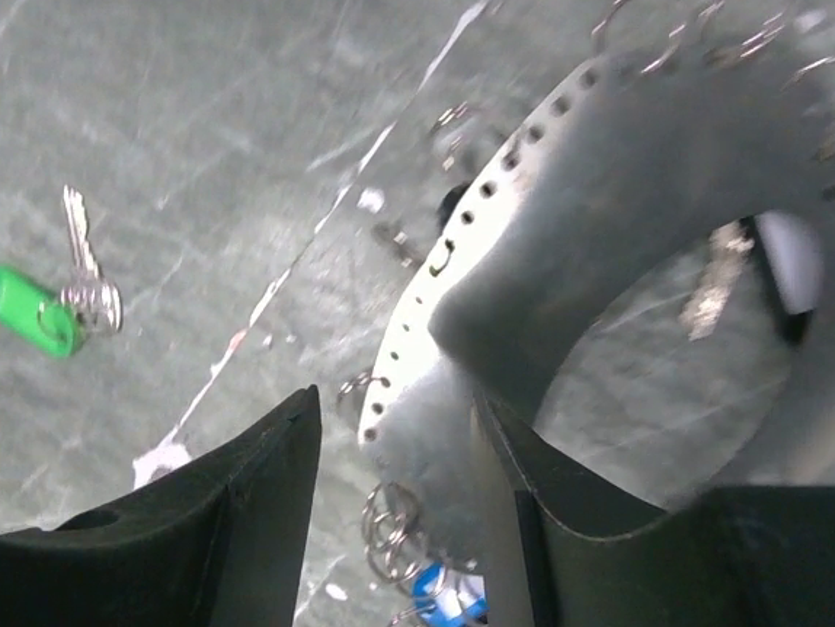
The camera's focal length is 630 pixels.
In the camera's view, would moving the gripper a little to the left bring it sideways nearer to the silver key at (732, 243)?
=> no
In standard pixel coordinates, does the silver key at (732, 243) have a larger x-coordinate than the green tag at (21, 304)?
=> yes
